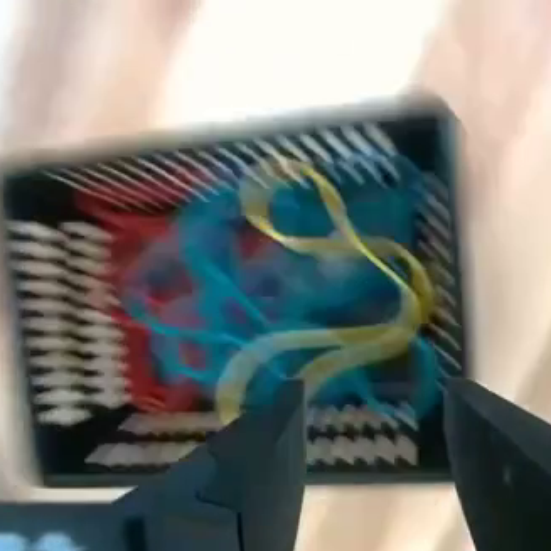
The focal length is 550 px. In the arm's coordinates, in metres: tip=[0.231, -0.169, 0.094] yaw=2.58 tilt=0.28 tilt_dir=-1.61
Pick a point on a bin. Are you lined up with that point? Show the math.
Bin: at (24, 219)
Where the gripper would land: (395, 332)
Error right in the image ≈ -0.127 m
Error up in the image ≈ 0.042 m
Image right, in the arm's axes = (cos(yaw), sin(yaw)) = (cos(2.58), sin(2.58)) = (-0.846, 0.533)
Image up, in the arm's axes = (-sin(yaw), cos(yaw)) = (-0.533, -0.846)
Move = error right × image right + error up × image up = -0.127 × (-0.846, 0.533) + 0.042 × (-0.533, -0.846) = (0.085, -0.103) m
New position = tip + move = (0.231, -0.169) + (0.085, -0.103) = (0.316, -0.272) m
Length of the move = √(0.085² + (-0.103)²) = 0.134 m
Lined up (within 0.02 m)? 0.134 ≥ 0.02, so no
